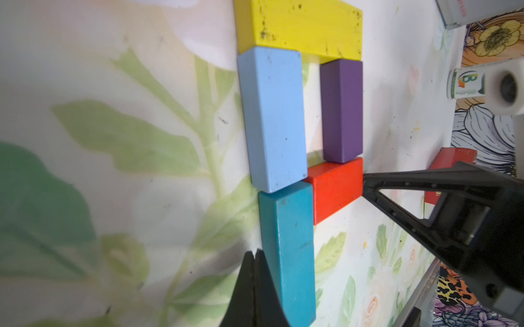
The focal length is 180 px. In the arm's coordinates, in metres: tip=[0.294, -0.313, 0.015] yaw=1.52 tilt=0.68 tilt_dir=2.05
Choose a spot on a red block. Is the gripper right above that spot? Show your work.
Red block: pixel (334, 189)
Going straight down, the gripper lands at: (247, 253)
Gap right in the picture ~ 0.061 m
Gap up in the picture ~ 0.026 m
Picture right, in the arm's axes = (cos(yaw), sin(yaw)) = (cos(1.52), sin(1.52)) = (0.051, 0.999)
Picture up, in the arm's axes = (-sin(yaw), cos(yaw)) = (-0.999, 0.051)
Move = gap right * picture right + gap up * picture up = 0.061 * (0.051, 0.999) + 0.026 * (-0.999, 0.051) = (-0.023, 0.062) m
New position = tip + move = (0.294, -0.313) + (-0.023, 0.062) = (0.271, -0.251) m
Distance to move = sqrt((-0.023)**2 + 0.062**2) = 0.066 m
Lined up (within 0.02 m)? 0.066 >= 0.02, so no
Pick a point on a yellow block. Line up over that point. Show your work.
Yellow block: pixel (300, 28)
Going straight down, the gripper lands at: (247, 253)
Gap right in the picture ~ 0.023 m
Gap up in the picture ~ 0.109 m
Picture right, in the arm's axes = (cos(yaw), sin(yaw)) = (cos(1.52), sin(1.52)) = (0.051, 0.999)
Picture up, in the arm's axes = (-sin(yaw), cos(yaw)) = (-0.999, 0.051)
Move = gap right * picture right + gap up * picture up = 0.023 * (0.051, 0.999) + 0.109 * (-0.999, 0.051) = (-0.108, 0.029) m
New position = tip + move = (0.294, -0.313) + (-0.108, 0.029) = (0.186, -0.284) m
Distance to move = sqrt((-0.108)**2 + 0.029**2) = 0.112 m
Lined up before the move (within 0.02 m)? 0.112 >= 0.02, so no
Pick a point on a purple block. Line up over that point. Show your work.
Purple block: pixel (341, 110)
Going straight down, the gripper lands at: (247, 253)
Gap right in the picture ~ 0.064 m
Gap up in the picture ~ 0.074 m
Picture right, in the arm's axes = (cos(yaw), sin(yaw)) = (cos(1.52), sin(1.52)) = (0.051, 0.999)
Picture up, in the arm's axes = (-sin(yaw), cos(yaw)) = (-0.999, 0.051)
Move = gap right * picture right + gap up * picture up = 0.064 * (0.051, 0.999) + 0.074 * (-0.999, 0.051) = (-0.071, 0.068) m
New position = tip + move = (0.294, -0.313) + (-0.071, 0.068) = (0.223, -0.245) m
Distance to move = sqrt((-0.071)**2 + 0.068**2) = 0.098 m
Lined up before the move (within 0.02 m)? 0.098 >= 0.02, so no
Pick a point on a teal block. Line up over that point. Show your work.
Teal block: pixel (289, 255)
Going straight down, the gripper lands at: (247, 253)
Gap right in the picture ~ 0.019 m
Gap up in the picture ~ -0.001 m
Picture right, in the arm's axes = (cos(yaw), sin(yaw)) = (cos(1.52), sin(1.52)) = (0.051, 0.999)
Picture up, in the arm's axes = (-sin(yaw), cos(yaw)) = (-0.999, 0.051)
Move = gap right * picture right + gap up * picture up = 0.019 * (0.051, 0.999) + (-0.001) * (-0.999, 0.051) = (0.002, 0.019) m
New position = tip + move = (0.294, -0.313) + (0.002, 0.019) = (0.296, -0.294) m
Distance to move = sqrt(0.002**2 + 0.019**2) = 0.019 m
Lined up before the move (within 0.02 m)? 0.019 < 0.02, so yes
